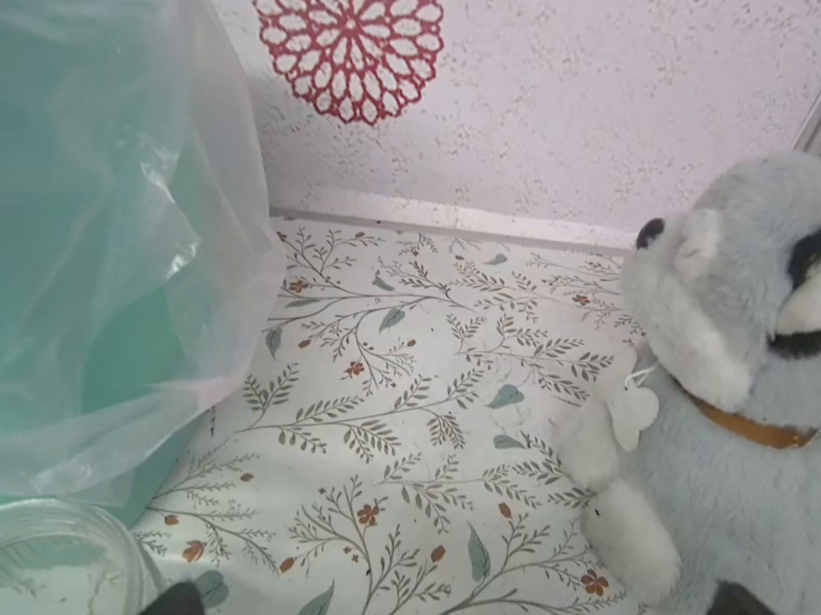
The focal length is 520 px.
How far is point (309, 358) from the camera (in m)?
0.400
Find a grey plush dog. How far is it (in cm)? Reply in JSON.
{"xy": [773, 286], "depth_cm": 19.3}
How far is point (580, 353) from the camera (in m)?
0.438
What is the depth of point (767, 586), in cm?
24.2
